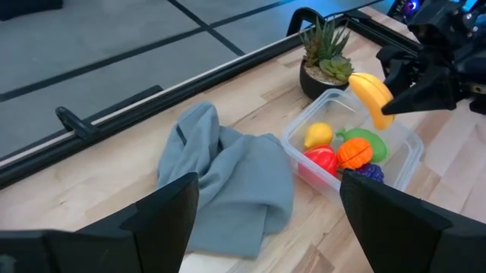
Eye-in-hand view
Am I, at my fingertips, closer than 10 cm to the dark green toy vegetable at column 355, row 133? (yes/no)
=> no
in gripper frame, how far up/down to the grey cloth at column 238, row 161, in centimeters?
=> For the arm to point straight at the grey cloth at column 238, row 161, its up/down shift in gripper coordinates is 9.1 cm down.
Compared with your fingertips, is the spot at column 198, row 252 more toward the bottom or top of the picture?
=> The spot at column 198, row 252 is closer to the bottom edge than the fingertips.
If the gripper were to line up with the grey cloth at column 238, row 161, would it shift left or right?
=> Pretty sure it's left.
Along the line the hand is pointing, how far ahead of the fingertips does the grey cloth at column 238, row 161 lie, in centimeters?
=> 21.3 cm from the fingertips.
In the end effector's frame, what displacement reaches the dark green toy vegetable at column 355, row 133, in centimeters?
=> You'd move 16.4 cm to the right, 7.0 cm down and 27.7 cm forward.
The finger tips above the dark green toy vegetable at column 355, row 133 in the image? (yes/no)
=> No.
